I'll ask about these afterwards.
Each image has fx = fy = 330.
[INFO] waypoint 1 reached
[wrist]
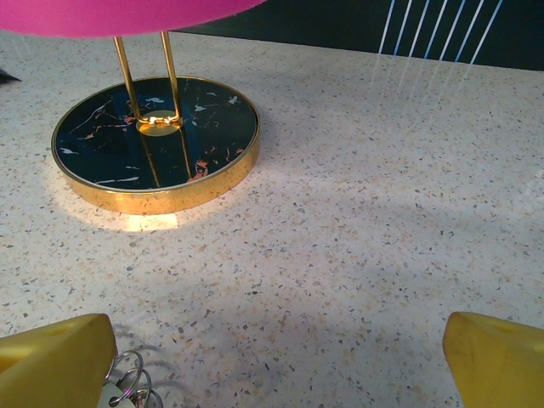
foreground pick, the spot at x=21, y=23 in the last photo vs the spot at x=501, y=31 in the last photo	The spot at x=21, y=23 in the last photo.
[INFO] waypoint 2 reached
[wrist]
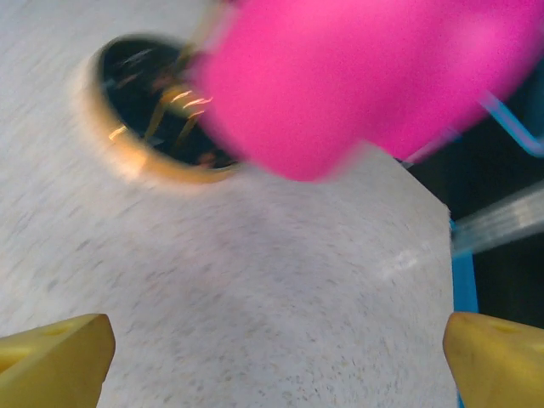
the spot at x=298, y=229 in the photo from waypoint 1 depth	22 cm.
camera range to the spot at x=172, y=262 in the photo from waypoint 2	25 cm.
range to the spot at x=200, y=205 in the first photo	23 cm.
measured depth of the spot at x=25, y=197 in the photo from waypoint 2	21 cm.
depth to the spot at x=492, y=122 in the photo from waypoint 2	45 cm.
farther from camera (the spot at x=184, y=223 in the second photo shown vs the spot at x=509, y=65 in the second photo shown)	The spot at x=184, y=223 in the second photo shown.
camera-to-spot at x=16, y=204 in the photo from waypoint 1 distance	22 cm.
